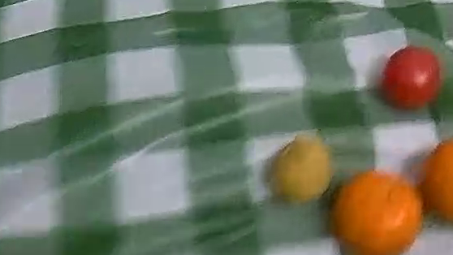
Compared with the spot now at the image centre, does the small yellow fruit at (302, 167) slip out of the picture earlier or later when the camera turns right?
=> later
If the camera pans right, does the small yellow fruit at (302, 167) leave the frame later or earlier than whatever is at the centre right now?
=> later
